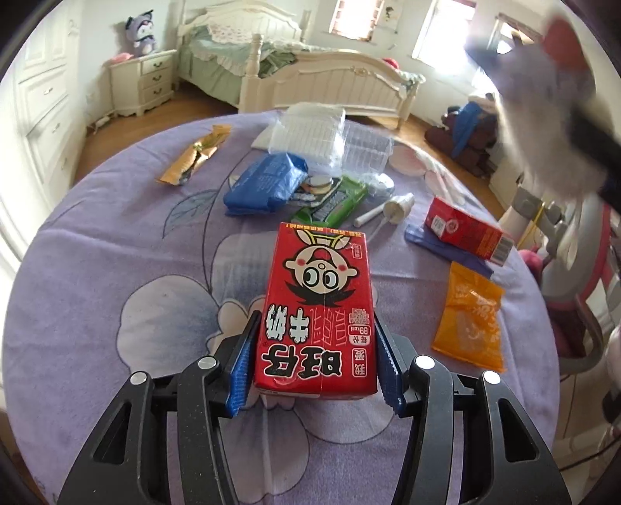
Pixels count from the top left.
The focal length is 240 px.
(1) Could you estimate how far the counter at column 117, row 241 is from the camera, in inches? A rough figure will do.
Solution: 5 inches.
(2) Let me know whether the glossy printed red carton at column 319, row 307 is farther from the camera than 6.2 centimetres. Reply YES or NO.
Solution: YES.
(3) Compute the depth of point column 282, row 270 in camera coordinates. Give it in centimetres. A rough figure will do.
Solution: 11 centimetres.
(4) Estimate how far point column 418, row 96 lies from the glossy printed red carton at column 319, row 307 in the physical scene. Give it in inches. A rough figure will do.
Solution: 148 inches.
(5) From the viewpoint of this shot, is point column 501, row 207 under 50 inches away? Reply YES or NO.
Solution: NO.
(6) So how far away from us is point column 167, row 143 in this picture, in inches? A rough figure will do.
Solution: 8 inches.
